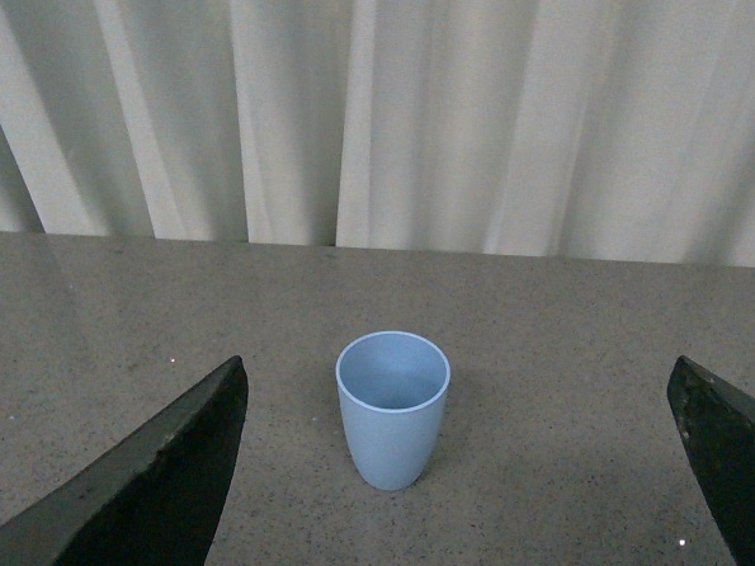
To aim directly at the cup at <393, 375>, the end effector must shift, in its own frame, down.
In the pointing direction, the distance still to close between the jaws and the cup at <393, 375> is 22cm.
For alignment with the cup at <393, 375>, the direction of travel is left.
